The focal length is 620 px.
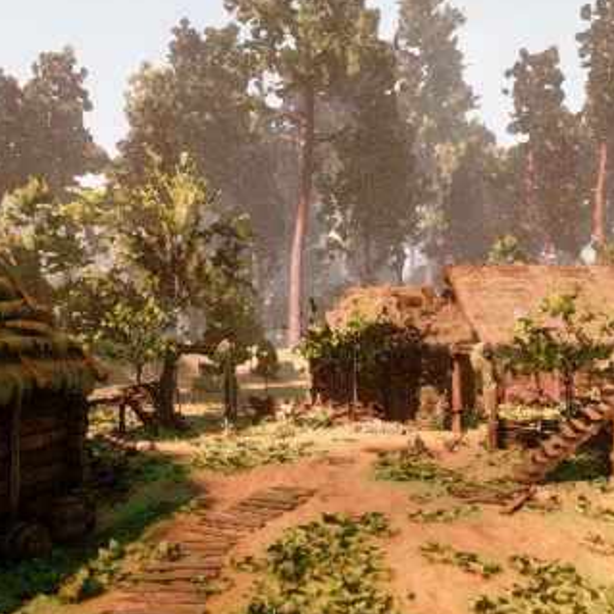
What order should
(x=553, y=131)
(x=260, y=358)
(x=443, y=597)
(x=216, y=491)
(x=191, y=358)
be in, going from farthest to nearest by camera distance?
1. (x=553, y=131)
2. (x=191, y=358)
3. (x=260, y=358)
4. (x=216, y=491)
5. (x=443, y=597)

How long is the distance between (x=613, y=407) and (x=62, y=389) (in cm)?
1356

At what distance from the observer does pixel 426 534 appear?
13.0m

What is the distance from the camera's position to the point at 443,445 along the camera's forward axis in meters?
22.0

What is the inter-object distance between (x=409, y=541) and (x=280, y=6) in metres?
64.5

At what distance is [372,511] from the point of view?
14.8 meters

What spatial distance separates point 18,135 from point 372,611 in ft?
205

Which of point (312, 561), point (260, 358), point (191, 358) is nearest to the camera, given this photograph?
point (312, 561)

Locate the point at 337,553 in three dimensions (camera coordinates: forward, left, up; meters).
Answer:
(11.83, -0.64, -4.69)

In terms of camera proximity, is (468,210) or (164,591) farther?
(468,210)

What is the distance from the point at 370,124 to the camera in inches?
2670

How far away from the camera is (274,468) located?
18.0 meters

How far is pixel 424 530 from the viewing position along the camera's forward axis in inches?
519

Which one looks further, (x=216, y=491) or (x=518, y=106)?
(x=518, y=106)

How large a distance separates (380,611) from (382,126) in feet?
211

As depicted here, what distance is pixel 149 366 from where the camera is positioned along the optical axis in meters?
49.8

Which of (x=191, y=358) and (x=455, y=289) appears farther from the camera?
(x=191, y=358)

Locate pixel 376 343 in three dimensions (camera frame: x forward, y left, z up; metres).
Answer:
(27.76, -3.24, -1.64)

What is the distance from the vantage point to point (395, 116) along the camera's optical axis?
69.4 m

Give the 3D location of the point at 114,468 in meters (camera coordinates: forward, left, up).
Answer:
(18.67, 5.53, -4.71)

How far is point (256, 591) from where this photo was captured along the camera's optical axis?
34.4 ft

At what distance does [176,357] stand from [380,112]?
49.4 m

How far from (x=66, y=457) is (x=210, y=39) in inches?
2695
